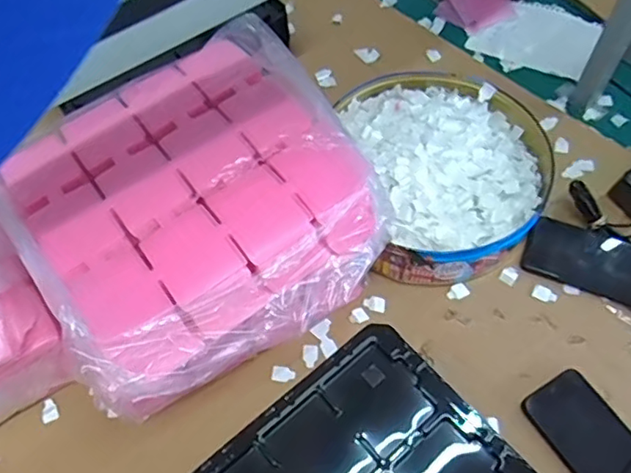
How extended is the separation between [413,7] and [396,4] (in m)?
0.030

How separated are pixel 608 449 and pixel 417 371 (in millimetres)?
228

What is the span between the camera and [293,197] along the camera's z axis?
0.588m

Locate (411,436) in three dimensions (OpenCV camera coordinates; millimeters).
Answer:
(96, 203, 585)

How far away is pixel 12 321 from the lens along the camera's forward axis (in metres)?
0.565

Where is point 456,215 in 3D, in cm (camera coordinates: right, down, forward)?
(17.7, -2.7, 73.4)

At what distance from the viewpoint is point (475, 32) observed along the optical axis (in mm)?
968

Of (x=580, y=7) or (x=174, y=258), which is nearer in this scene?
(x=174, y=258)

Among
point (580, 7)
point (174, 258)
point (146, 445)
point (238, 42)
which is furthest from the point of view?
point (580, 7)

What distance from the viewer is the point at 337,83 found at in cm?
91.3

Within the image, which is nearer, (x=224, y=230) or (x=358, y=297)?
(x=224, y=230)

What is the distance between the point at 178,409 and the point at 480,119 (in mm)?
550

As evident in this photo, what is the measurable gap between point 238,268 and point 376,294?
0.235 m

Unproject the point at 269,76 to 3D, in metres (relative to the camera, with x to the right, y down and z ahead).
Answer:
(-0.055, -0.189, 0.670)

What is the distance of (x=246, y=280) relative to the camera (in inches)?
22.12

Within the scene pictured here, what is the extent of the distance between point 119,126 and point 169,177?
0.101 m

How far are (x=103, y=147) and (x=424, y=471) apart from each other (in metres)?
0.484

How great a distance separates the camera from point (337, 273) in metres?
0.614

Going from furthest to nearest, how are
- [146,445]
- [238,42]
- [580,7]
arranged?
1. [580,7]
2. [238,42]
3. [146,445]

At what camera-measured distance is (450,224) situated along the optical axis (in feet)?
2.389

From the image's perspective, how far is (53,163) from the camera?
626 mm

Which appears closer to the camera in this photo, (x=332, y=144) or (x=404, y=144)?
(x=332, y=144)

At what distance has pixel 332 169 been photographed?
0.595m
